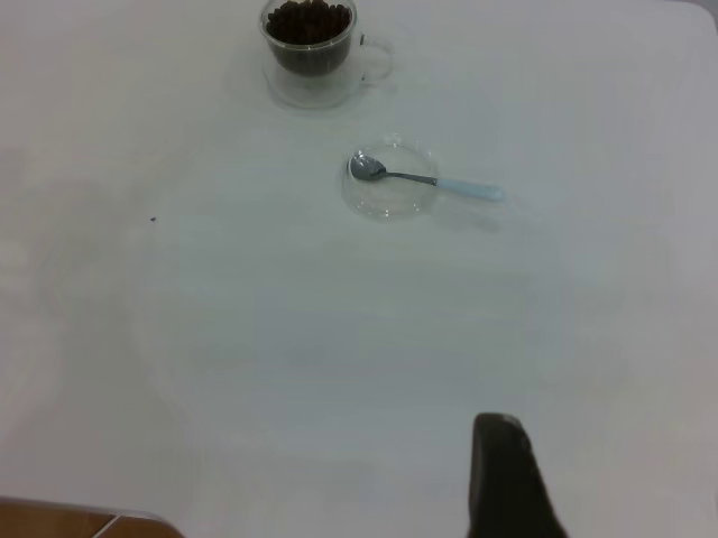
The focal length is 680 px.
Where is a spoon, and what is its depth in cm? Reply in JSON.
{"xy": [365, 167], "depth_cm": 60.5}
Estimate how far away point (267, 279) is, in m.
0.55
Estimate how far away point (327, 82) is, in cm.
66.2
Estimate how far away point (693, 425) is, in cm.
47.5
